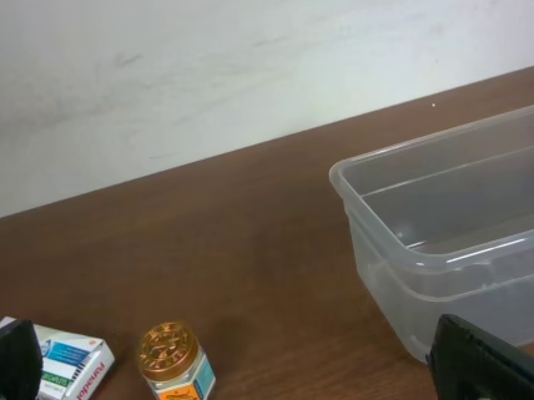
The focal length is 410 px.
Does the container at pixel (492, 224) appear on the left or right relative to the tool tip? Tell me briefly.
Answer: Easy: right.
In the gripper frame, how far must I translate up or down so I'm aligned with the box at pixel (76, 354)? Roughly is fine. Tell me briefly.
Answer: Roughly 17 centimetres down.
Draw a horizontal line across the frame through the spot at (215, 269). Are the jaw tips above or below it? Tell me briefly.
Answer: In the frame, the jaw tips are below the spot at (215, 269).
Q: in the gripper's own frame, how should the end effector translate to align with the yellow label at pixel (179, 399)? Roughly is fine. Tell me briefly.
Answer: About 4 centimetres left and 16 centimetres down.
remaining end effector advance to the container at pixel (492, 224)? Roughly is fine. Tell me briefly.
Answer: Roughly 24 centimetres ahead of the tips.
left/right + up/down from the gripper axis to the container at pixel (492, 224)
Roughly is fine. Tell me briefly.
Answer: The gripper should go 22 centimetres right and 11 centimetres down.
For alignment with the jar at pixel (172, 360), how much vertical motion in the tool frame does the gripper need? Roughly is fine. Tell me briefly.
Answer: The jar at pixel (172, 360) is 13 centimetres down.
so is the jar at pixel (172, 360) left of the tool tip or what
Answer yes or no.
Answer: Yes
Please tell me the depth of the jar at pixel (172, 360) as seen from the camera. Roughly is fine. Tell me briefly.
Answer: I'd say 25 centimetres.
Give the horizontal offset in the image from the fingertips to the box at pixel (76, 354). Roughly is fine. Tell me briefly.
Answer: Something like 12 centimetres left.
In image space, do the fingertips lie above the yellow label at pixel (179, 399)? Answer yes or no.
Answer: Yes.
